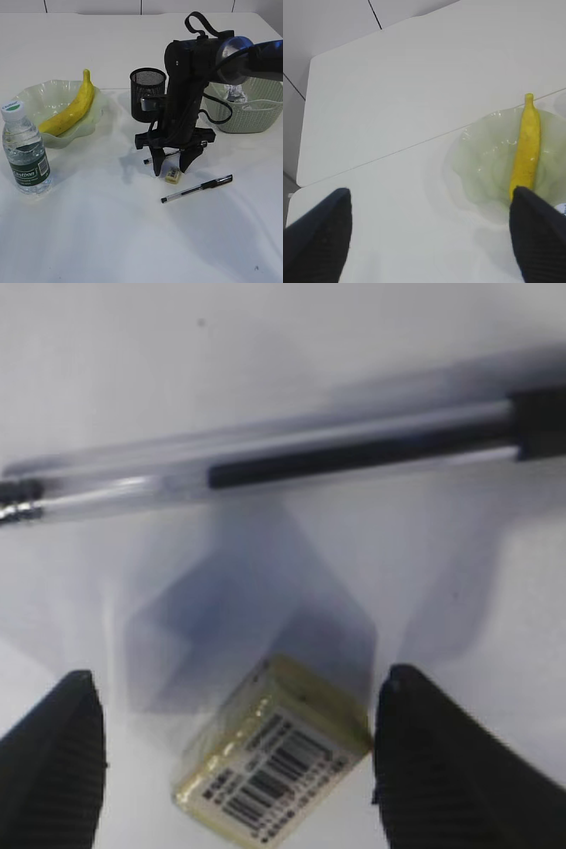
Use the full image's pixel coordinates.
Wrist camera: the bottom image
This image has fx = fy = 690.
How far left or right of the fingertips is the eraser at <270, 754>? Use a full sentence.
The left/right displacement of the eraser at <270, 754> relative to the tool tip is 0.6 cm to the right.
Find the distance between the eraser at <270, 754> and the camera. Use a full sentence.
Measured from the camera, the eraser at <270, 754> is 11.9 cm away.
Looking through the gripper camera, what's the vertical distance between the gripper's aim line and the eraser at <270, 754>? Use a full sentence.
In the tool frame, the up-or-down offset from the tool line to the eraser at <270, 754> is 0.9 cm down.
